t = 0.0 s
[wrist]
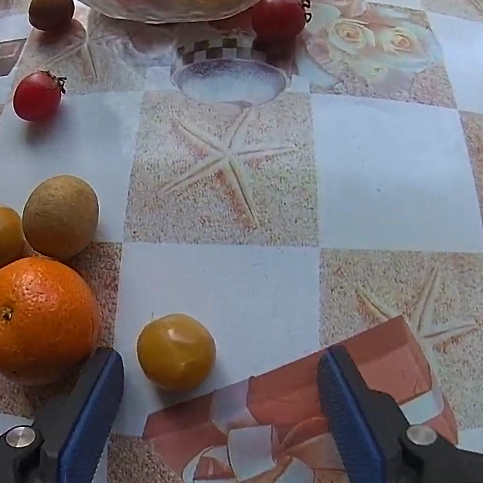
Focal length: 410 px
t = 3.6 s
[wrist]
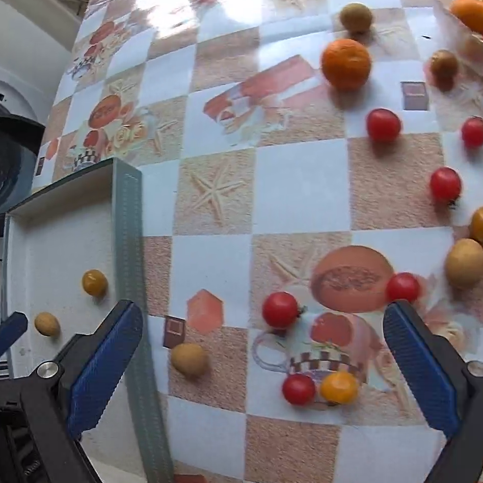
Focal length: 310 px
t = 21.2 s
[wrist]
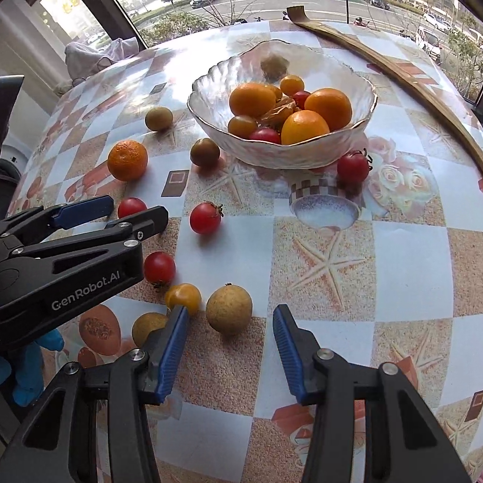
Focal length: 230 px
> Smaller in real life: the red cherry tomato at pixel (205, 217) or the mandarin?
The red cherry tomato.
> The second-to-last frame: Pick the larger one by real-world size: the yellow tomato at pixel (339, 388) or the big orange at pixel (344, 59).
The big orange.
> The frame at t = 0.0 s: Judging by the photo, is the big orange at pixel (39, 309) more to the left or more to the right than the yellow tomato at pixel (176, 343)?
Left.
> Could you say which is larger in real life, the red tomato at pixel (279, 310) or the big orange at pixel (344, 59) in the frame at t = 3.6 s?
The big orange.
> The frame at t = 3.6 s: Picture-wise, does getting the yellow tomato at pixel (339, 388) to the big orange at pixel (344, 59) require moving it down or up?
Up.
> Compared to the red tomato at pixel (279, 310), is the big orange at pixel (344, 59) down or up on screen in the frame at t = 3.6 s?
Up.
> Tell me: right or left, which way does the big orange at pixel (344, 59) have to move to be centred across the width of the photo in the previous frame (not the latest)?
Left.
